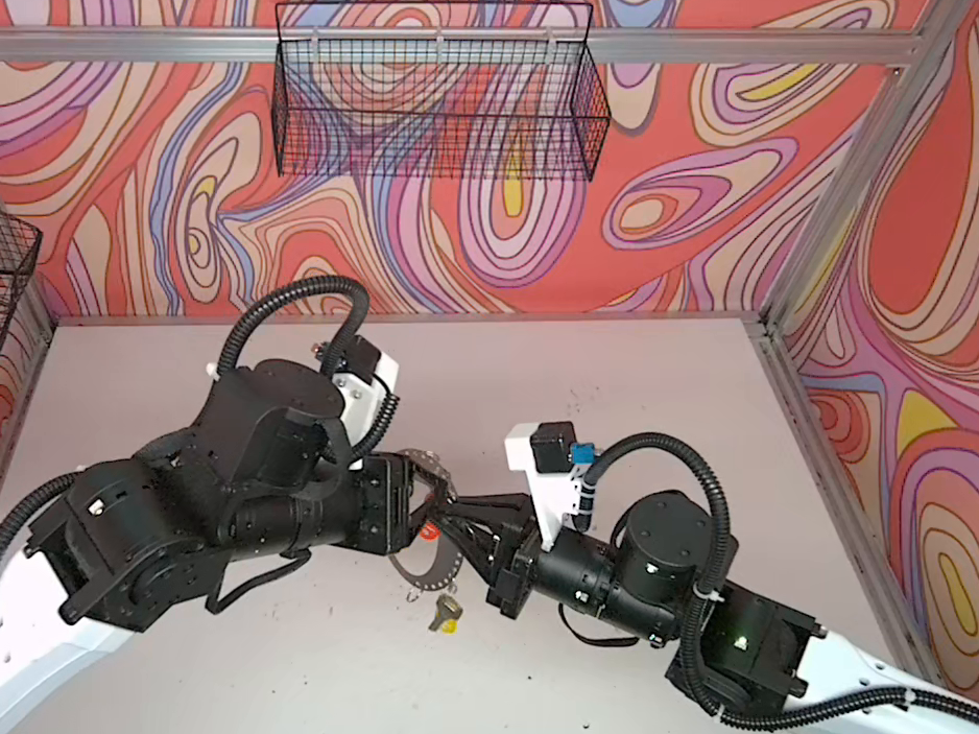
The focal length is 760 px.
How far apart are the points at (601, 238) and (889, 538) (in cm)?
57.3
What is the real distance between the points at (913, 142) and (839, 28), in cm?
17.6
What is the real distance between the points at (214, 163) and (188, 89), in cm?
10.7
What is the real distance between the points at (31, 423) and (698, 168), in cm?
102.2
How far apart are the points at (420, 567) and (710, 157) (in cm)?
74.9
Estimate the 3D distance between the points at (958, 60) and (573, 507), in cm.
78.6
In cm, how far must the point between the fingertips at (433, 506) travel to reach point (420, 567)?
6.3
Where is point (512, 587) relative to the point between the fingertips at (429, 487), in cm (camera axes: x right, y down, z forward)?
6.0, 7.0, -3.6
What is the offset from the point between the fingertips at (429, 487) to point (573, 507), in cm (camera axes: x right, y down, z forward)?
10.8, 1.3, -2.5
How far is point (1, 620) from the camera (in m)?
0.389
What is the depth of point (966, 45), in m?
0.886
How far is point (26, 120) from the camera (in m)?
1.010
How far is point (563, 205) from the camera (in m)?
1.138
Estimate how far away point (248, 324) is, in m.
0.410
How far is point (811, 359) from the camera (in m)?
1.206
